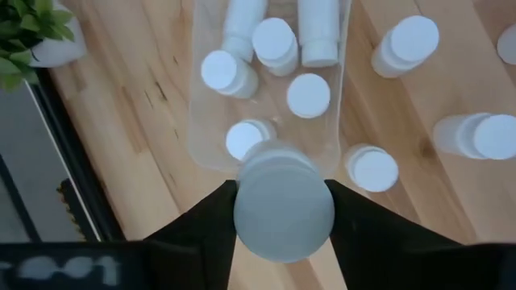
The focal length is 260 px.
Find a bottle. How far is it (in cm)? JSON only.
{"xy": [407, 47], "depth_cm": 20.8}
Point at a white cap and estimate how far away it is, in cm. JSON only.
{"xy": [309, 93], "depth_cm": 22.3}
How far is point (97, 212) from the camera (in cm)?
35.0
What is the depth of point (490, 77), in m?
0.26
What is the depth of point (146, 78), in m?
0.34
